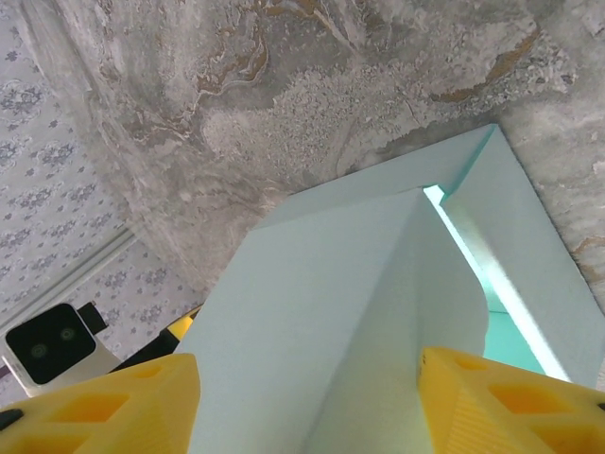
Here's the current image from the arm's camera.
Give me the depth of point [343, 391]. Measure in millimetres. approx. 85mm
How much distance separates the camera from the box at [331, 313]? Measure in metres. approx. 0.104m
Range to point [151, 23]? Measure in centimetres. approx. 22.3cm
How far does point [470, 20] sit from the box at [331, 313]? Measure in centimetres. approx. 9.7cm
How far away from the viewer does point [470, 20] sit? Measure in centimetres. approx. 11.1cm
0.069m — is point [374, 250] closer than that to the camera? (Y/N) N
